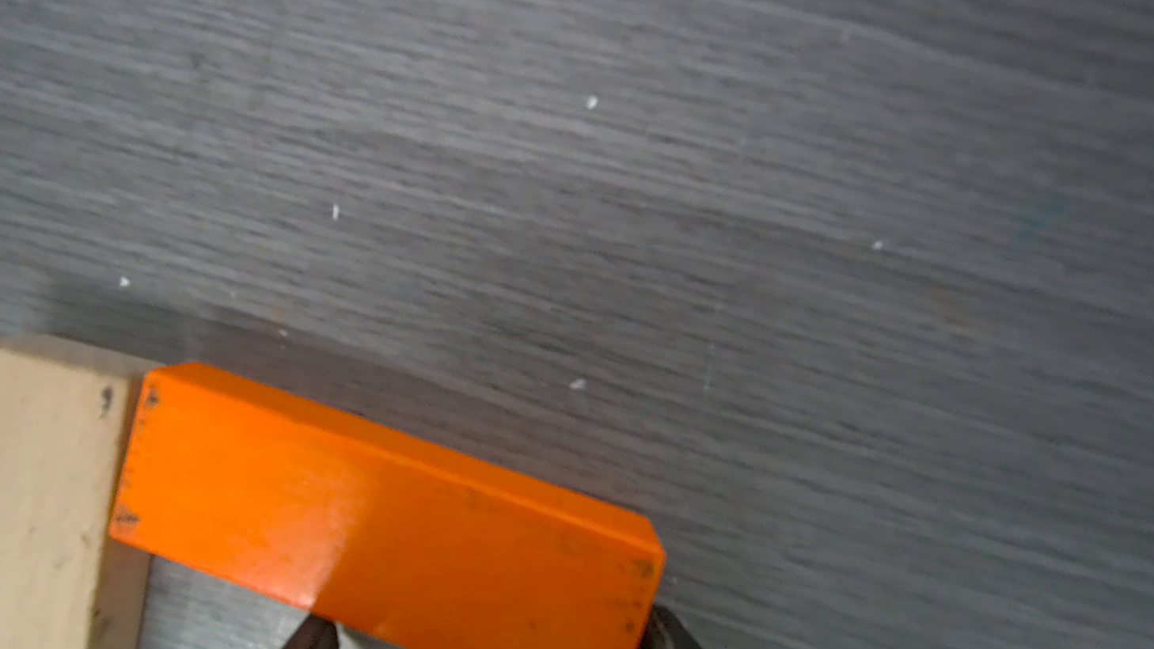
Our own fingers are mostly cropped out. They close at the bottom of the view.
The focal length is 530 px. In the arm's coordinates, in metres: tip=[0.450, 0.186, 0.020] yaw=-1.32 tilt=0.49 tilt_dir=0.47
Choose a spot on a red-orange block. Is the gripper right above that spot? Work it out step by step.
Red-orange block: pixel (381, 533)
Spot straight below the gripper: (504, 632)
Gap right in the picture ≈ -0.019 m
Gap up in the picture ≈ 0.019 m
Picture right, in the arm's axes = (cos(yaw), sin(yaw)) = (cos(-1.32), sin(-1.32)) = (0.248, -0.969)
Picture up, in the arm's axes = (-sin(yaw), cos(yaw)) = (0.969, 0.248)
Move = gap right × picture right + gap up × picture up = -0.019 × (0.248, -0.969) + 0.019 × (0.969, 0.248) = (0.014, 0.023) m
Target = tip + move = (0.450, 0.186) + (0.014, 0.023) = (0.464, 0.209) m
Length of the move = √(0.014² + 0.023²) = 0.027 m
Lined up (within 0.02 m)? 0.027 ≥ 0.02, so no
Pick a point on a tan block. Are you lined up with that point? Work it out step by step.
Tan block: pixel (28, 556)
Spot straight below the gripper: (504, 632)
Gap right in the picture ≈ -0.082 m
Gap up in the picture ≈ 0.013 m
Picture right, in the arm's axes = (cos(yaw), sin(yaw)) = (cos(-1.32), sin(-1.32)) = (0.248, -0.969)
Picture up, in the arm's axes = (-sin(yaw), cos(yaw)) = (0.969, 0.248)
Move = gap right × picture right + gap up × picture up = -0.082 × (0.248, -0.969) + 0.013 × (0.969, 0.248) = (-0.008, 0.083) m
Target = tip + move = (0.450, 0.186) + (-0.008, 0.083) = (0.442, 0.269) m
Length of the move = √((-0.008)² + 0.083²) = 0.083 m
Lined up (within 0.02 m)? 0.083 ≥ 0.02, so no
